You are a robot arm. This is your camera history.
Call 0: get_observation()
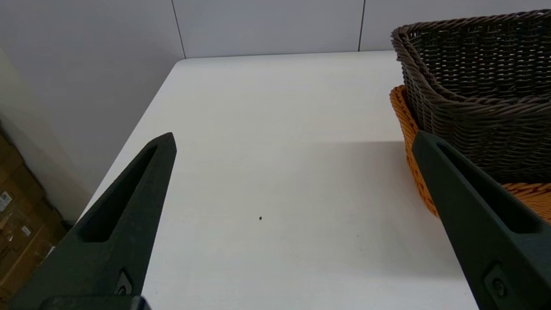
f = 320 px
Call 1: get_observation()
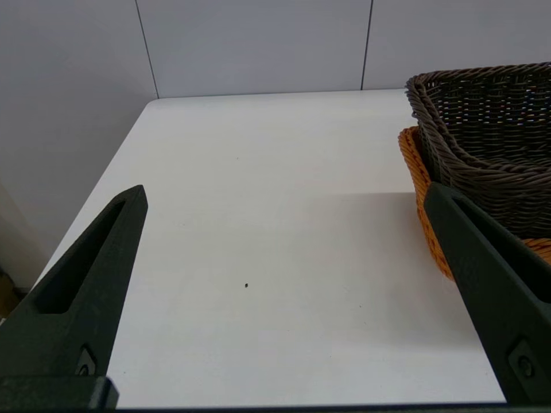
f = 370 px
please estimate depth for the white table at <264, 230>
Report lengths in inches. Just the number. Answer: 16.8
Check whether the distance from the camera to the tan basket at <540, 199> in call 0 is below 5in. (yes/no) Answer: no
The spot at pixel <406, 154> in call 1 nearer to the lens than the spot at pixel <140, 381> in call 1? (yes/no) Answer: no
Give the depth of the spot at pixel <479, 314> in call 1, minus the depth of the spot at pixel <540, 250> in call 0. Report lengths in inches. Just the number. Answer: 1.0
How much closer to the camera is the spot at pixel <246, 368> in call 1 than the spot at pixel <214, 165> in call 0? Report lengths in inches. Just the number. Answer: 5.7
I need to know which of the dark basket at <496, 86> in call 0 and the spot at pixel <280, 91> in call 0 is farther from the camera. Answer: spot at pixel <280, 91> in call 0
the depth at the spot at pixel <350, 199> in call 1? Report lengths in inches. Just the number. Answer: 18.5
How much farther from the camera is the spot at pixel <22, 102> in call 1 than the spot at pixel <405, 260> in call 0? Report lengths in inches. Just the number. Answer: 16.5
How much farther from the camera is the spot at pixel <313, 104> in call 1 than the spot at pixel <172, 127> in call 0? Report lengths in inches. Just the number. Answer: 7.2
